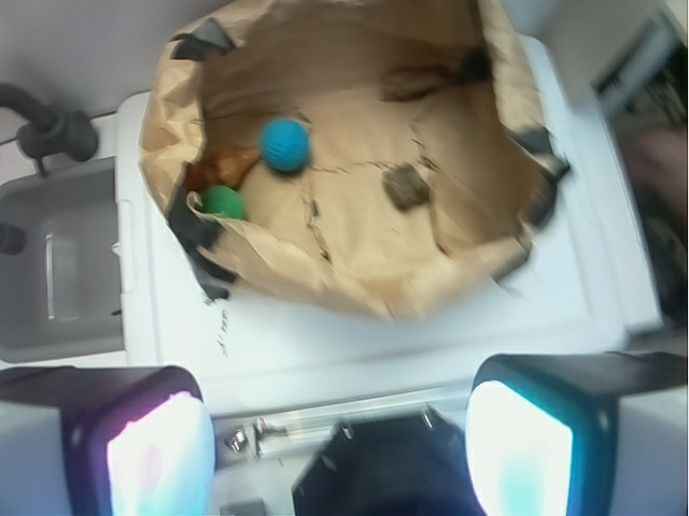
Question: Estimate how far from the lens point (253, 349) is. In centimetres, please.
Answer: Approximately 28.7 cm.

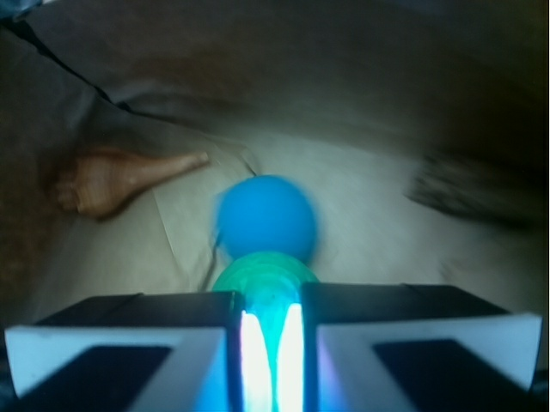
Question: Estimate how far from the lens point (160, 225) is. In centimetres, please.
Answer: Approximately 15.0 cm.

